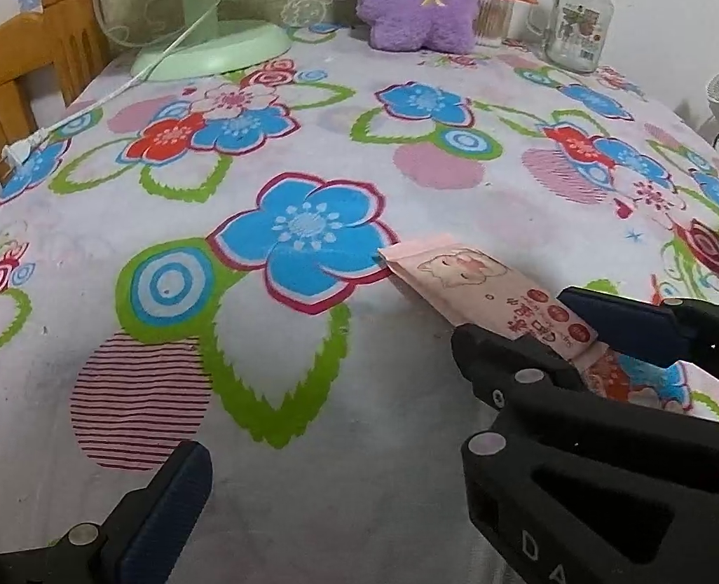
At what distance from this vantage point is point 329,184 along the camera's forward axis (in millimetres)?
225

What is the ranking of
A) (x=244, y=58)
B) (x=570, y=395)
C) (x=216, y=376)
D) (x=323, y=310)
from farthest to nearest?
(x=244, y=58)
(x=323, y=310)
(x=216, y=376)
(x=570, y=395)

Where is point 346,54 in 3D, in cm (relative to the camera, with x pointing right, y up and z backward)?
(-1.4, 24.2, -39.3)

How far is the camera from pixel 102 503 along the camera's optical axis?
10.9 centimetres

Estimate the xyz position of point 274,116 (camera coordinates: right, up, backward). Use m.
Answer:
(-0.059, 0.124, -0.282)

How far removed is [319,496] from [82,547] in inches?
2.86

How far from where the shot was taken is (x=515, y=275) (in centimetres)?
15.9

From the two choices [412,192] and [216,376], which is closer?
[216,376]

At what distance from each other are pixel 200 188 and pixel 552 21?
1.604ft

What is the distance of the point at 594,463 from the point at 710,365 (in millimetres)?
82

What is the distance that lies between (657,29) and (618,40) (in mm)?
102

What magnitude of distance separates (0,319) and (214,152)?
0.516 ft

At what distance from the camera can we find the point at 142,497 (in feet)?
0.267

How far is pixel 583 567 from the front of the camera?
4.2cm

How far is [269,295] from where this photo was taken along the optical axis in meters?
0.170

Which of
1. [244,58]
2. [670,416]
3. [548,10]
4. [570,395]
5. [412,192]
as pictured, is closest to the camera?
[670,416]

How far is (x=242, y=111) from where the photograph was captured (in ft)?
0.948

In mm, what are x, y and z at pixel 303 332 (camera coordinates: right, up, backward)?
(-21, -15, -159)

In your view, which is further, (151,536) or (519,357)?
(519,357)

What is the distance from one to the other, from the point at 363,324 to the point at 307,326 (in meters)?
0.021

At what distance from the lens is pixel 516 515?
2.28 inches

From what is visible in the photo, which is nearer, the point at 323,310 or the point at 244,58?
the point at 323,310

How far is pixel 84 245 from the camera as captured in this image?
18.7 centimetres
